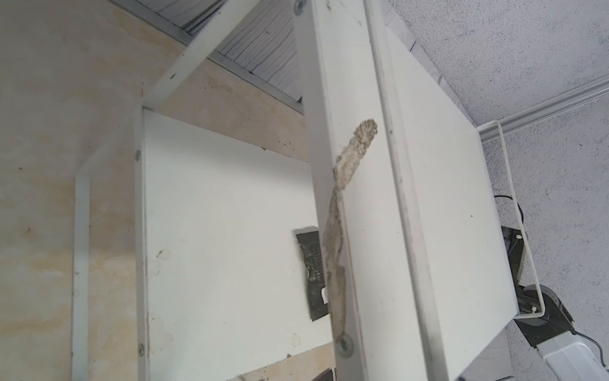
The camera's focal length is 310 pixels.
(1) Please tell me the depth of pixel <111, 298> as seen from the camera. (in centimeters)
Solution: 34.4
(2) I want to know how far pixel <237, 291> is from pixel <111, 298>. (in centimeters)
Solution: 16.8
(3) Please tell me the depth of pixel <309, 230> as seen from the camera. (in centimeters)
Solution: 33.8
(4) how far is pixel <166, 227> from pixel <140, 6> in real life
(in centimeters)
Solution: 35.3
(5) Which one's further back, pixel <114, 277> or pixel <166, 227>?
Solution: pixel <114, 277>
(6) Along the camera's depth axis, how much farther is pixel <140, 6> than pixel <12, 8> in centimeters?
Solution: 9.5
